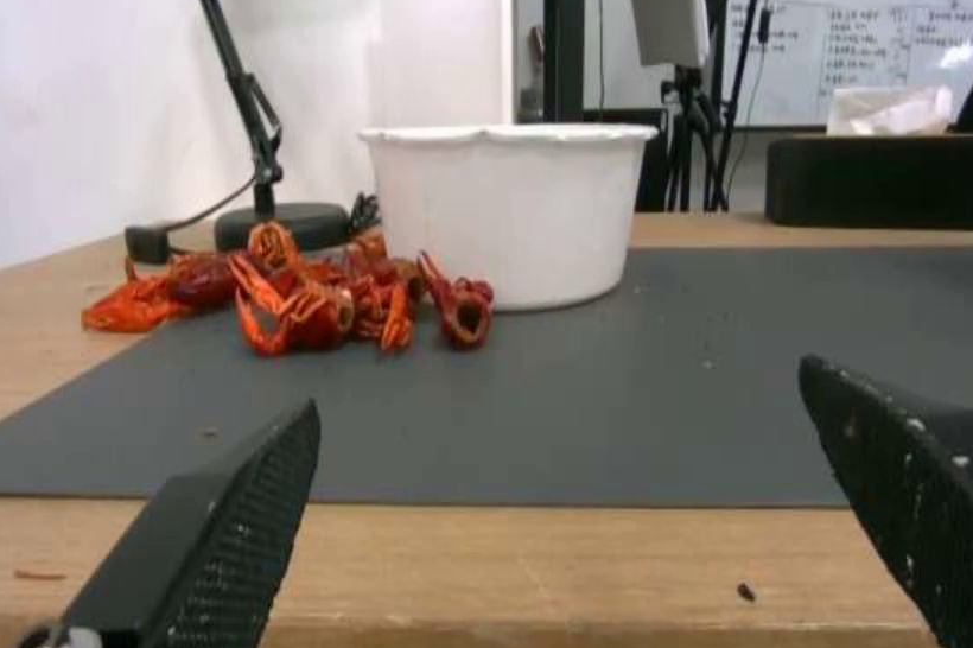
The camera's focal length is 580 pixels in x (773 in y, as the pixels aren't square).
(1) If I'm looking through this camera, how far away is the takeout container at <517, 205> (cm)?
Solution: 36.6 centimeters
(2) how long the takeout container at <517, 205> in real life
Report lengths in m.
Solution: 0.178 meters
